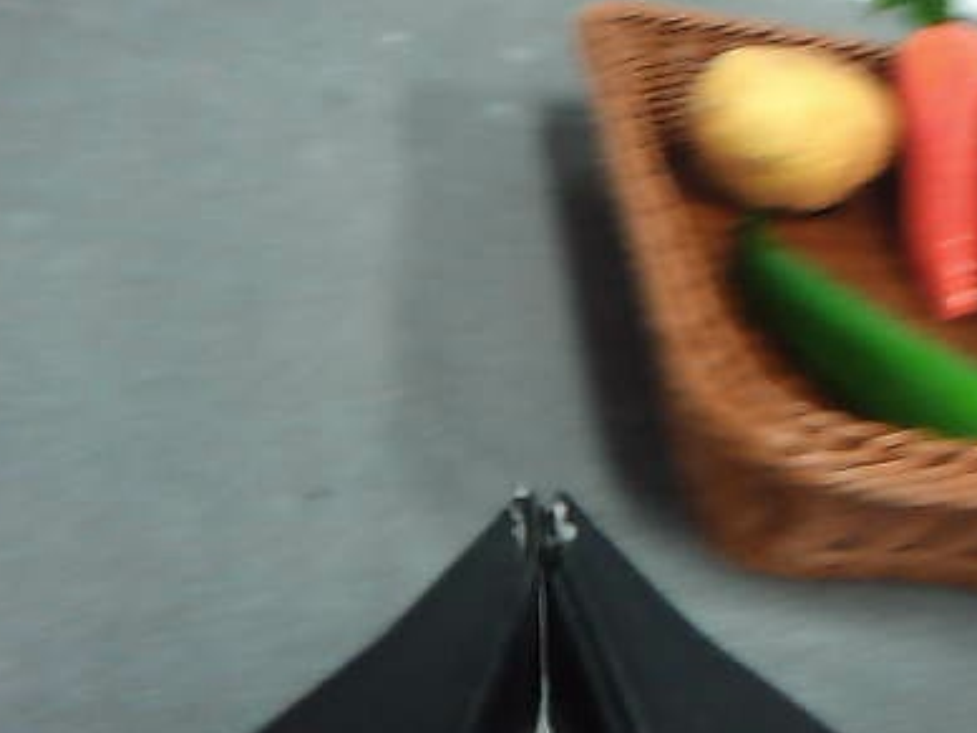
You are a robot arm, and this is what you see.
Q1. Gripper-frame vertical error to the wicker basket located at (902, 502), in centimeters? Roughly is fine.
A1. Down 6 centimeters

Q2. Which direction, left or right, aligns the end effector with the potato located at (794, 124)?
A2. Right

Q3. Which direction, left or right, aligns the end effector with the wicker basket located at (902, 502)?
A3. Right

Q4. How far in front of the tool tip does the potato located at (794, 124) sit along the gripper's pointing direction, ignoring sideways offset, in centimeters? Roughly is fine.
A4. 30 centimeters

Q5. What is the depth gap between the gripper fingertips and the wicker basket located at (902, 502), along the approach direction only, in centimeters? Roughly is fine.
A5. 11 centimeters

